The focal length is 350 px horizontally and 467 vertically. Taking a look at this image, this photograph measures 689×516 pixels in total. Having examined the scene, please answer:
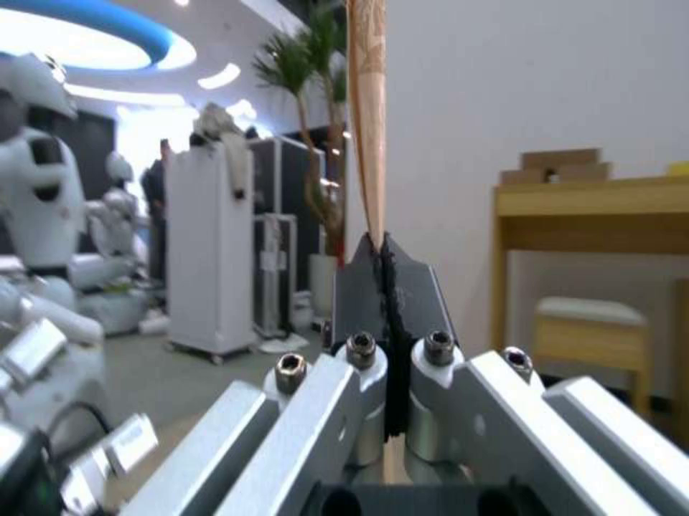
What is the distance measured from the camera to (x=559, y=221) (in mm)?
1655

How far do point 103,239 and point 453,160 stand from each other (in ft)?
7.793

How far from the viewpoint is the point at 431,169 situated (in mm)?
2106

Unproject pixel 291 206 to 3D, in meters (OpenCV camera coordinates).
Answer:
(-0.516, -0.375, 3.336)

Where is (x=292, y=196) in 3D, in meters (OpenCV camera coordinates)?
(-0.511, -0.448, 3.344)

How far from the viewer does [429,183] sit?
211.6 cm

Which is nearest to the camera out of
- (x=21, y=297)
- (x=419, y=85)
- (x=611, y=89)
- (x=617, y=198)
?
(x=21, y=297)

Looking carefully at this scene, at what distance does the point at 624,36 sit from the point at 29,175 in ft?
8.043

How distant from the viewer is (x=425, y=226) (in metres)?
2.137

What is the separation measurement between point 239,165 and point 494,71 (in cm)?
150.8

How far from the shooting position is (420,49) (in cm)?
211.8

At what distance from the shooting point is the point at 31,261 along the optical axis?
1189 mm

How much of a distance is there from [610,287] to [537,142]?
64.0 centimetres

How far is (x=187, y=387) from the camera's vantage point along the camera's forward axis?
5.731 ft

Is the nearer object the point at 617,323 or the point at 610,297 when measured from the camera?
the point at 617,323

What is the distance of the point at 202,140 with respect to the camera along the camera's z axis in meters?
2.106

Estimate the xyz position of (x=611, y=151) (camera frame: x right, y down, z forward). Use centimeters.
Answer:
(127.6, -38.6, 167.7)

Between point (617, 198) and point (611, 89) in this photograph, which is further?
point (611, 89)

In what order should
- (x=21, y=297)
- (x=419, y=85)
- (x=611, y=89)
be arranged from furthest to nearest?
(x=419, y=85) > (x=611, y=89) > (x=21, y=297)

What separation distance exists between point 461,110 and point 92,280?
8.146ft

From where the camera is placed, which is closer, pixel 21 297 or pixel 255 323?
pixel 21 297

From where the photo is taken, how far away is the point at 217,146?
2039 mm

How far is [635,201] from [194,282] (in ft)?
7.202
